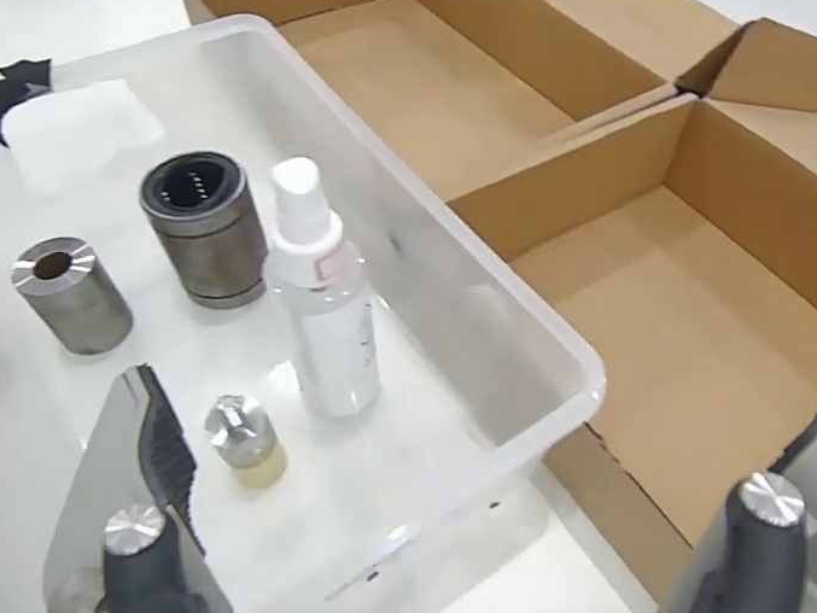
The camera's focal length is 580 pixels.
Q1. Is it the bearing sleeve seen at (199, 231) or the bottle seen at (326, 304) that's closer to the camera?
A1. The bottle

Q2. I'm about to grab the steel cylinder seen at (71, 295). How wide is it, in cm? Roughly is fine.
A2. About 4 cm

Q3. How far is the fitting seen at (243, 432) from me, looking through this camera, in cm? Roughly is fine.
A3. About 24 cm

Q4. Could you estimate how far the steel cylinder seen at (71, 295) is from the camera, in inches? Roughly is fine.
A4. About 11 in

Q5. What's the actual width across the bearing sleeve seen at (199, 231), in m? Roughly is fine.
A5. About 0.05 m

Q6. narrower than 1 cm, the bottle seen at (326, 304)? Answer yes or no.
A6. No

